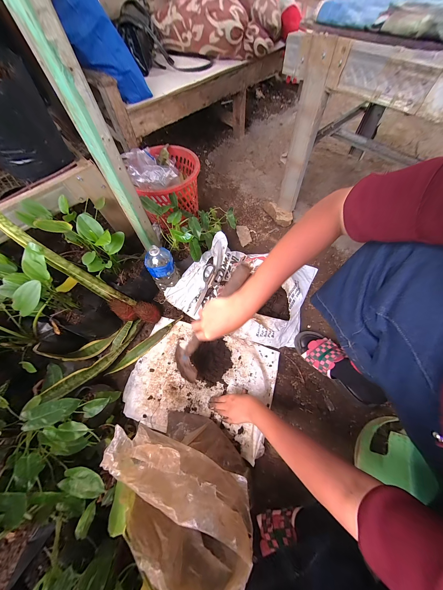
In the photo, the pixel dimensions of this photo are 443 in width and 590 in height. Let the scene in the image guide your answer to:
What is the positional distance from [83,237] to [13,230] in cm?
13.5

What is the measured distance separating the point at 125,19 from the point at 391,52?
1.010 m

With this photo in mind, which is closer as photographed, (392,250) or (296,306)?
(392,250)

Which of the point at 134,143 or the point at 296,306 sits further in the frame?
the point at 134,143

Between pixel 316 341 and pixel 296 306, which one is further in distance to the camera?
pixel 296 306

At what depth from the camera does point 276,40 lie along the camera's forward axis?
98.6 cm

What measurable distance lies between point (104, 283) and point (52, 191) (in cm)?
30.8

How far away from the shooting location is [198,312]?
2.256ft

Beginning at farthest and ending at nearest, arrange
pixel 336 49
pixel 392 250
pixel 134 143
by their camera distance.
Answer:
1. pixel 134 143
2. pixel 336 49
3. pixel 392 250

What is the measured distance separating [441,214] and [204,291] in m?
0.589

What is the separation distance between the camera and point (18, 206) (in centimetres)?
51.0

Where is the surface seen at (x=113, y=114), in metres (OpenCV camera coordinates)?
(-0.412, -0.688, 0.743)

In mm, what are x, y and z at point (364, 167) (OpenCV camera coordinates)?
(796, -710, 1081)

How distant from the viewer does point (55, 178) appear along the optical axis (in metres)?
0.572

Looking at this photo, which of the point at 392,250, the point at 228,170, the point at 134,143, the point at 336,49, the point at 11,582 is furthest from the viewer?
the point at 228,170

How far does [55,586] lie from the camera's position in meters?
0.323

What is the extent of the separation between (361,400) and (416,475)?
0.634 ft

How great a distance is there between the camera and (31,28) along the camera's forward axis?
0.289 m

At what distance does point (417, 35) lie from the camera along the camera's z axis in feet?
1.309

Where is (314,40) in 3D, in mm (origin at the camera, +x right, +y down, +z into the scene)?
(242, -659, 504)

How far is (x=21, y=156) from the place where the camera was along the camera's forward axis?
51.2cm

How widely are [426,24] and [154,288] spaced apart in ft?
2.954

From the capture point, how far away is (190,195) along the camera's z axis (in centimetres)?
75.1
